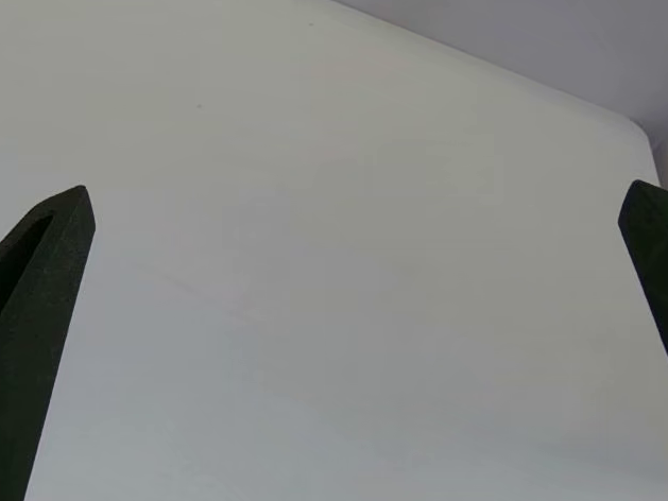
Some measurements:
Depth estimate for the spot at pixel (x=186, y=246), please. 15.8 inches
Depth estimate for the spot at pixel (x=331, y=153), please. 19.7 inches
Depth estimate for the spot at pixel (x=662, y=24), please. 24.1 inches
